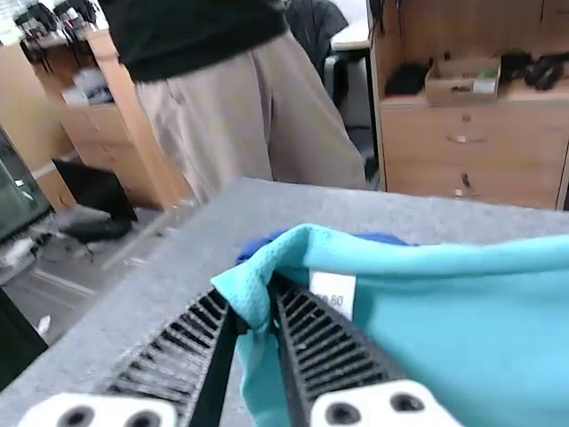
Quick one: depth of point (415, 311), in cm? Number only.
15.2
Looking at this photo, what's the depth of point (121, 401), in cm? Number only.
7.3
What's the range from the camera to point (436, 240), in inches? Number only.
19.4
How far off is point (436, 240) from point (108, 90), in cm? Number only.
175.3
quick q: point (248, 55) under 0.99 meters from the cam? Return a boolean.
true
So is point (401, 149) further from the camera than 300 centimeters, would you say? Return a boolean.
false
